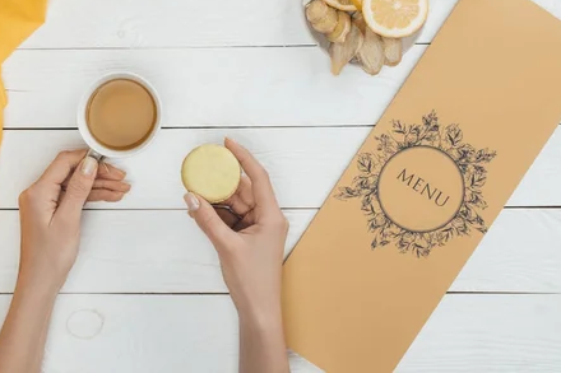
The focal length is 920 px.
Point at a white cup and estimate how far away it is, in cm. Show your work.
Position in the image: (88, 135)
Endpoints: (89, 154), (142, 78)
Size in the image = √((142 − 89)² + (154 − 78)²) = 93 px
Actual size ≈ 9.2 cm
Depth = focal length × actual size / size in the image = 920 × 9.2 / 93 = 91.0 cm
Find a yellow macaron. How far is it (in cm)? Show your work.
Position in the image: (211, 172)
Endpoints: (188, 155), (236, 190)
Size in the image = √((236 − 188)² + (190 − 155)²) = 59 px
Actual size ≈ 5.9 cm
Depth = focal length × actual size / size in the image = 920 × 5.9 / 59 = 92.0 cm
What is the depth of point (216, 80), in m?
0.954
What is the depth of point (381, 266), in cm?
93.6
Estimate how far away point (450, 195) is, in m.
0.936
